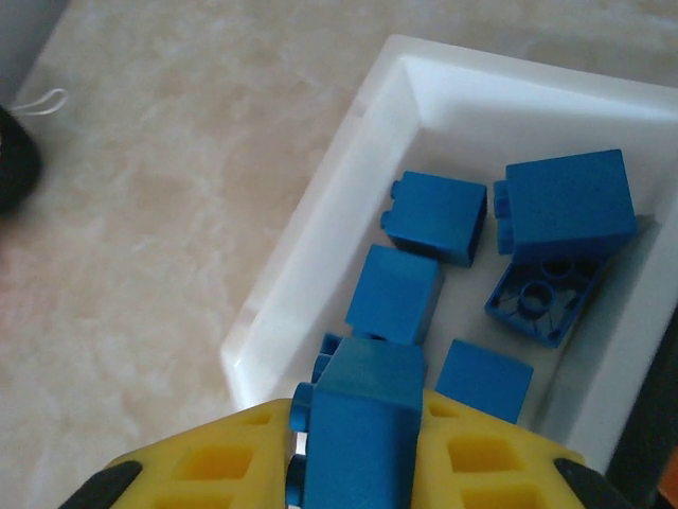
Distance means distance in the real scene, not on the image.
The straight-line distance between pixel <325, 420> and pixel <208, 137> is 261mm.
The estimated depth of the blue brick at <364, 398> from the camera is 72mm.
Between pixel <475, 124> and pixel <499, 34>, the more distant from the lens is pixel <499, 34>.
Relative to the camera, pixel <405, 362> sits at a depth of 93mm.
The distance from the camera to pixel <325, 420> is 72mm.
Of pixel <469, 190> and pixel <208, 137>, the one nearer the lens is pixel <469, 190>.
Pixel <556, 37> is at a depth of 223mm.
